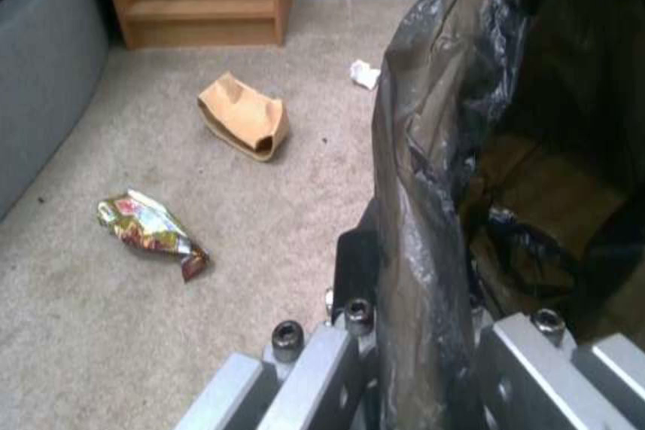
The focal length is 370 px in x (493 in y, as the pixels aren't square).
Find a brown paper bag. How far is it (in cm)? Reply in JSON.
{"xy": [249, 120], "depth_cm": 68.3}
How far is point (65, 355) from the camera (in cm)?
44.4
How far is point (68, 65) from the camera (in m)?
0.703
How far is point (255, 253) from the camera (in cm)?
54.3
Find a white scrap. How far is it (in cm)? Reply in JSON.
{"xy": [365, 75], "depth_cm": 83.3}
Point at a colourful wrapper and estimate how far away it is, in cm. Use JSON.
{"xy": [136, 218], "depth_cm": 54.9}
